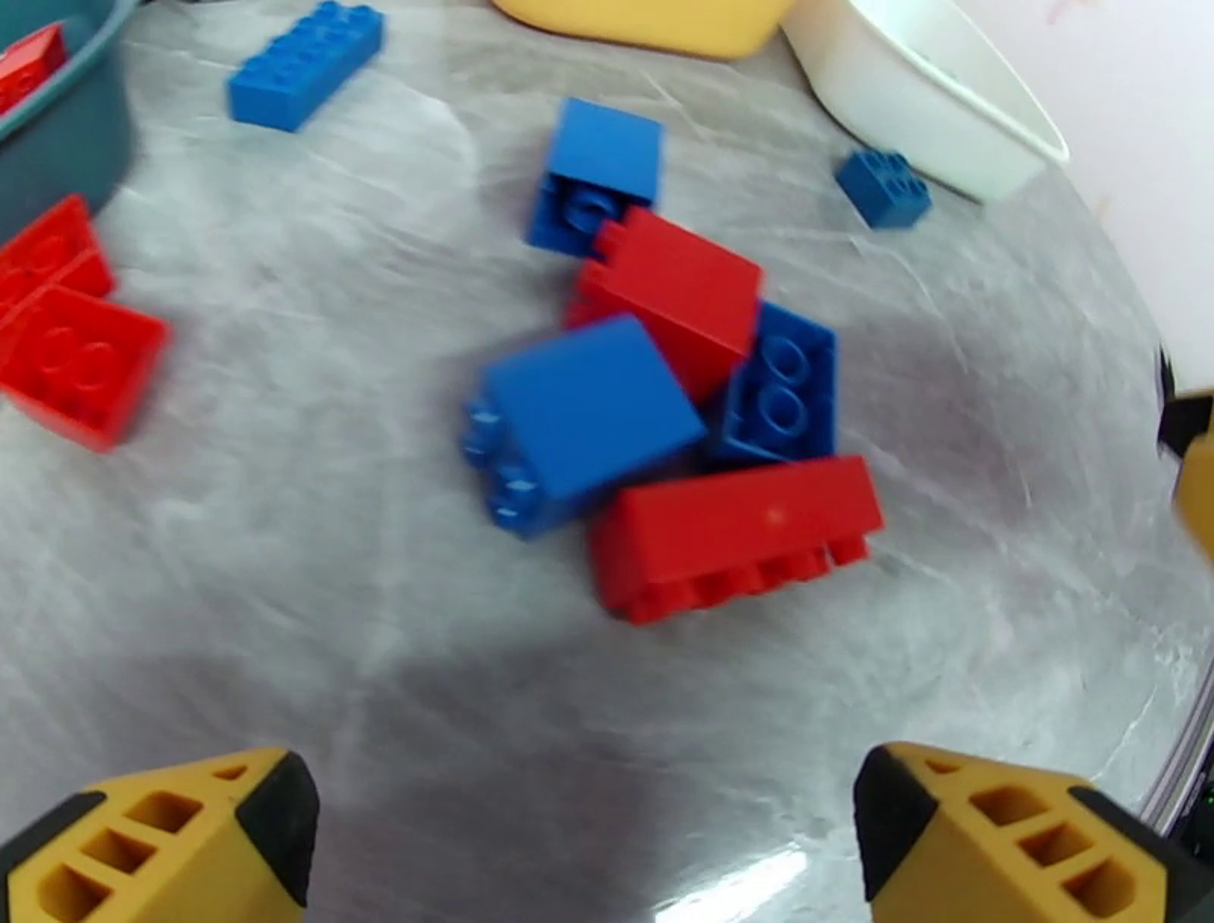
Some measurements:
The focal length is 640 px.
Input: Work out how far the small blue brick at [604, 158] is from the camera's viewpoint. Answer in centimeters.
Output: Approx. 16.0 cm
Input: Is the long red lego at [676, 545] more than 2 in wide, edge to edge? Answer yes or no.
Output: No
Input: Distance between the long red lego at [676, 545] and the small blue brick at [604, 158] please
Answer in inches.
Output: Approx. 4.2 in
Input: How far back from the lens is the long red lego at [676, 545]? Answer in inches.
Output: Approx. 4.9 in
